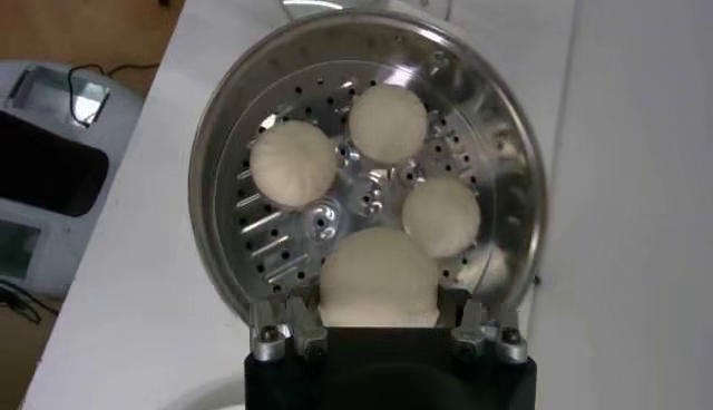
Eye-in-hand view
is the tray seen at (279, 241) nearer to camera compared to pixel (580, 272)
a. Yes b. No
a. Yes
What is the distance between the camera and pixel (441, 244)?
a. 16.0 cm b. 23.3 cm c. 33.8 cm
c. 33.8 cm
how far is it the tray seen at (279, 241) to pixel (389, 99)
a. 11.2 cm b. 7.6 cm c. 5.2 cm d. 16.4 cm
d. 16.4 cm
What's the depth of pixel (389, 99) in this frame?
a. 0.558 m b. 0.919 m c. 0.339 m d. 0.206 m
c. 0.339 m
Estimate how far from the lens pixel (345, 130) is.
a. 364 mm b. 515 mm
a. 364 mm
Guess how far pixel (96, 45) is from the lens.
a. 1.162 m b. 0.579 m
a. 1.162 m
